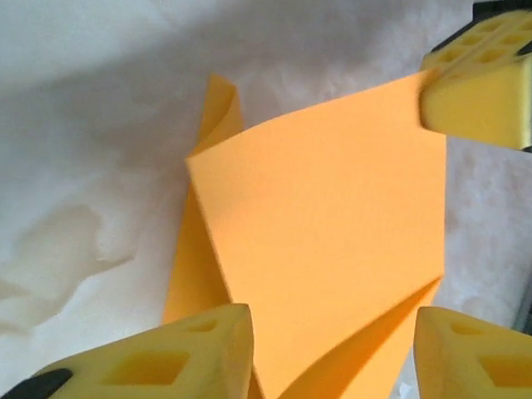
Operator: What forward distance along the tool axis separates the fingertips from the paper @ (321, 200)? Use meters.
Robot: 0.06 meters
